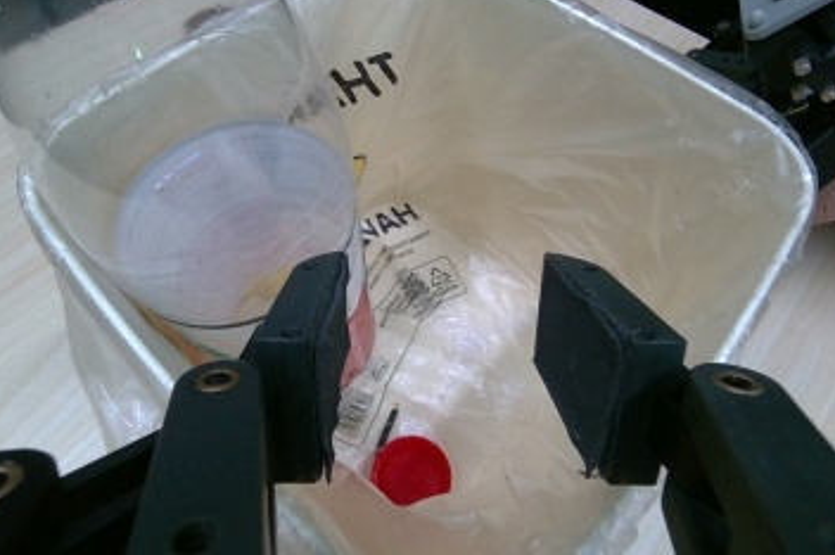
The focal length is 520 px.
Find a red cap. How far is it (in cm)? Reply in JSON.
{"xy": [413, 473], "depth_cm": 21.7}
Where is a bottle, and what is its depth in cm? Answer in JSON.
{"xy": [193, 141], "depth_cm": 8.9}
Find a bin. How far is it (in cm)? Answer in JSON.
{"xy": [783, 164], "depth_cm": 13.6}
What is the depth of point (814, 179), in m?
0.130
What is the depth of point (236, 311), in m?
0.113
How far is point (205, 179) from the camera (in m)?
0.094
